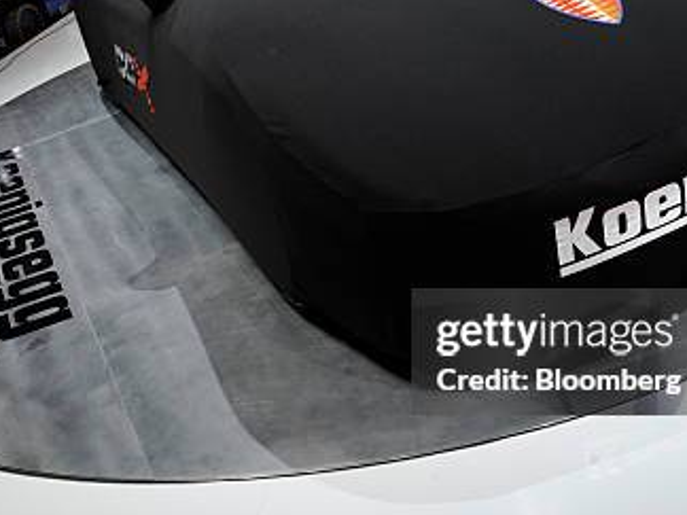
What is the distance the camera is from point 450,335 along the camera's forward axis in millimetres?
2036

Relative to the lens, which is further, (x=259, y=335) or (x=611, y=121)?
(x=259, y=335)

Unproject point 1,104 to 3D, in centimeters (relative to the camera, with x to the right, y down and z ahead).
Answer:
(-178, -79, 465)

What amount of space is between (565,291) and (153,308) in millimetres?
1227

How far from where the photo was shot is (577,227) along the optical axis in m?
1.88

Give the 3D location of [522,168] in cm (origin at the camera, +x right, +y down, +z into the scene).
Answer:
(36, -18, 185)

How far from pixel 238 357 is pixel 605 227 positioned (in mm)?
975

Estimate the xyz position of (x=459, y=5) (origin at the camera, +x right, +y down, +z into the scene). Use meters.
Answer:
(0.28, -0.60, 2.18)

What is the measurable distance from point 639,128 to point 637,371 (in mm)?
532

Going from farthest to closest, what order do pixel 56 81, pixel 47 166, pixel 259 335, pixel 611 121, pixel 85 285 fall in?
pixel 56 81
pixel 47 166
pixel 85 285
pixel 259 335
pixel 611 121

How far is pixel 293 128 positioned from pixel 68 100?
9.01ft

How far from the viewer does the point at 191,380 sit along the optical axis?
232 cm

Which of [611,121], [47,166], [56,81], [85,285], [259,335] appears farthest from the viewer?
[56,81]

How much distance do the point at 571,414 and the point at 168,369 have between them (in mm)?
1017

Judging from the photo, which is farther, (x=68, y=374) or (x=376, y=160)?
(x=68, y=374)

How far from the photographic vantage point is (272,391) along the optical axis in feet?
7.26

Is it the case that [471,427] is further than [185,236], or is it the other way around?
[185,236]

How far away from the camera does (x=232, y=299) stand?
2577 millimetres

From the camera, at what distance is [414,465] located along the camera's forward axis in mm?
1945

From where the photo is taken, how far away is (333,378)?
2.20 m

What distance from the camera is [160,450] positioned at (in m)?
2.13

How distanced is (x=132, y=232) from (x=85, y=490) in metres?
1.17

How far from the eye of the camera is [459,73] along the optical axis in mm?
2015
